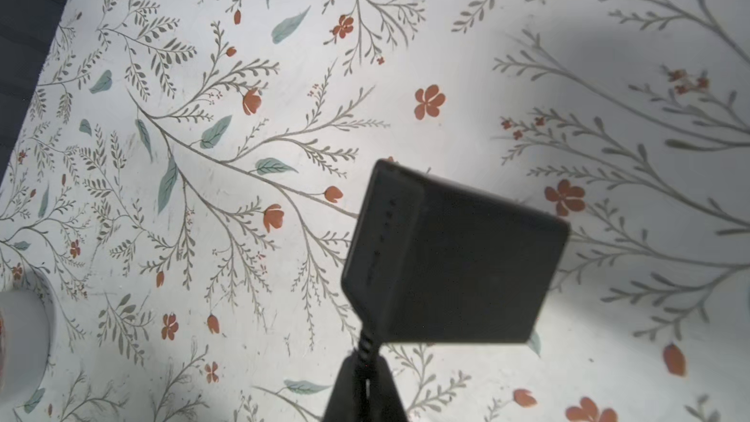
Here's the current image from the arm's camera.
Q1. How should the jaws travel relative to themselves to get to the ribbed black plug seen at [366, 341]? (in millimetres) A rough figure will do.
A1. 1 mm to the right; 20 mm up; 6 mm back

